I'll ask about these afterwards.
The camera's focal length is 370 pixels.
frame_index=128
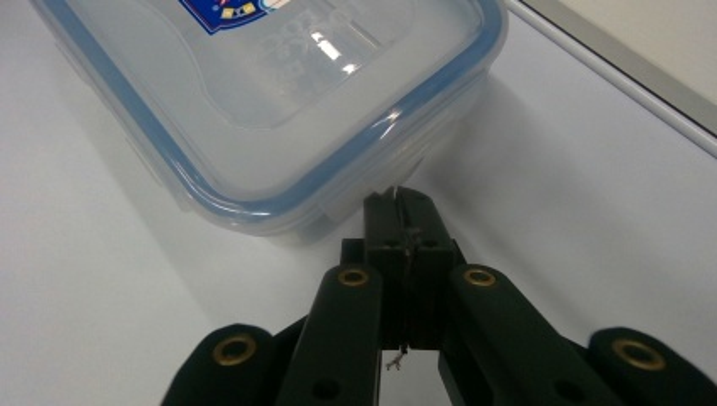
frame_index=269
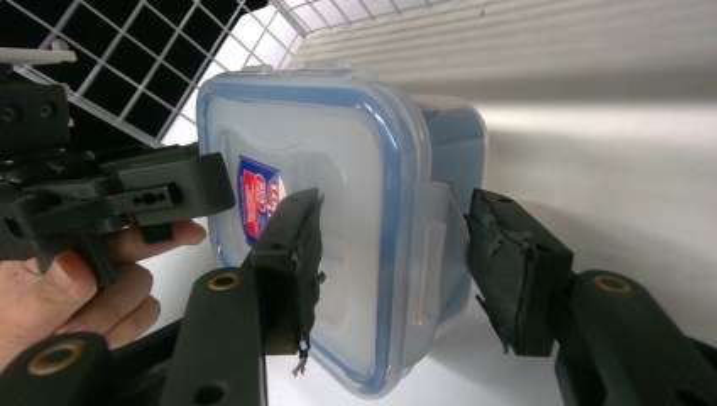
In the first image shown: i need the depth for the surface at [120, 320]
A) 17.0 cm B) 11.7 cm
B
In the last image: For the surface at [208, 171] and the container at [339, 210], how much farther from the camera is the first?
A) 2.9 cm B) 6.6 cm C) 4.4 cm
C
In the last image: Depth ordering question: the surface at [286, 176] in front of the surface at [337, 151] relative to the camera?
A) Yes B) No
B
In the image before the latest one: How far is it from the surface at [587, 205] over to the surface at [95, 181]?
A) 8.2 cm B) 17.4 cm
B
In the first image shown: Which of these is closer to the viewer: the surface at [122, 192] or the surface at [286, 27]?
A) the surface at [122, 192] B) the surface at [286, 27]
A
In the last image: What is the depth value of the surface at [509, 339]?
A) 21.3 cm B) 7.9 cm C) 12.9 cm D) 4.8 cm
B
